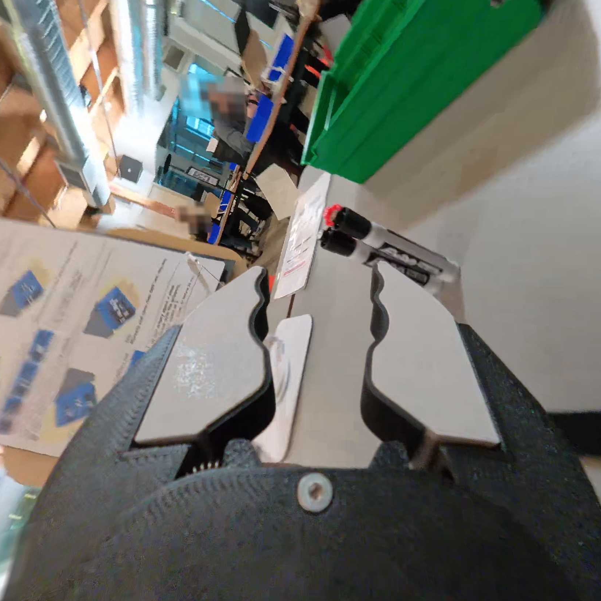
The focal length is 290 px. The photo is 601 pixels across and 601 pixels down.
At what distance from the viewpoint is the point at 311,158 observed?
1.438ft

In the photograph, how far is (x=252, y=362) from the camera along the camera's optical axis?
0.08 metres

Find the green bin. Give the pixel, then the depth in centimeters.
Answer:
[418, 65], 28.0 centimeters

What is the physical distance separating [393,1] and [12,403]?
0.72m

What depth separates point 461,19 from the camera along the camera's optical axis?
0.787 ft

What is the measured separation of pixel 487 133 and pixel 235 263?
1.116 feet

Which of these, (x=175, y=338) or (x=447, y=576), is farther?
(x=175, y=338)

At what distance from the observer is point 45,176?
15.806 feet

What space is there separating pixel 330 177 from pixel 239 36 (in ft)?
7.15

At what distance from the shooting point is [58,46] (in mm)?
2875

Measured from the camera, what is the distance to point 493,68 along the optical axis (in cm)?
27.0

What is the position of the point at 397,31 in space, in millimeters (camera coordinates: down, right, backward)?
(-244, 89, -252)

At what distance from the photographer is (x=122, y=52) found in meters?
5.02

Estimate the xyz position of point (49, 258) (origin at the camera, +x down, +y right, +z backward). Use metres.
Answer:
(-0.062, -0.357, -0.450)

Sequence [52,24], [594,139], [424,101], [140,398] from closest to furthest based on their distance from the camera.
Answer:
[140,398] → [594,139] → [424,101] → [52,24]

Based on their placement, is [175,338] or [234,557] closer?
[234,557]

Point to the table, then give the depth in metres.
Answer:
(539, 282), 0.179 metres

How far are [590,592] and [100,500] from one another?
3.11 inches

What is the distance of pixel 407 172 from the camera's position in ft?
1.16
